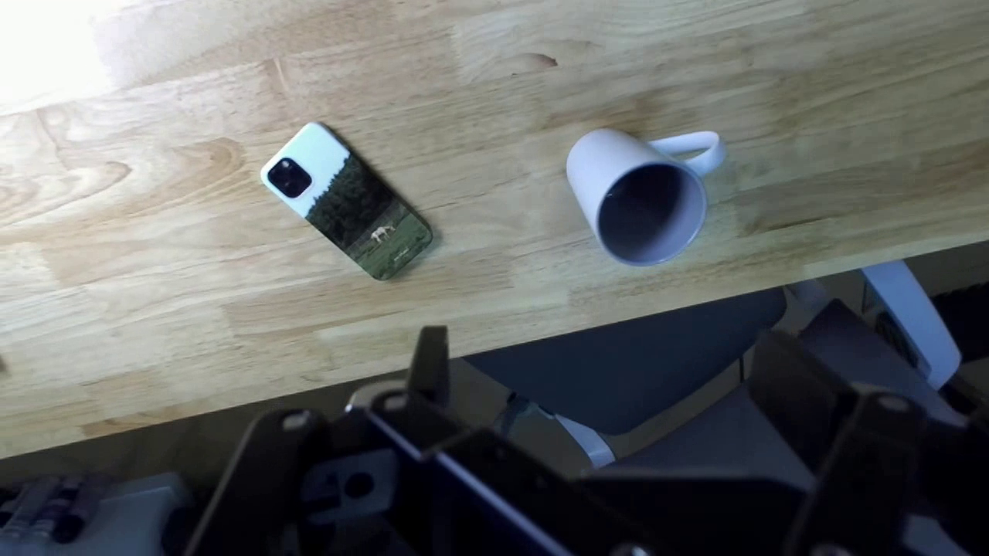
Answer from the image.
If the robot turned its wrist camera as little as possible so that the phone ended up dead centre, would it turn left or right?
Left.

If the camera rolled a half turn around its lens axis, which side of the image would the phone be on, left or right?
Right.

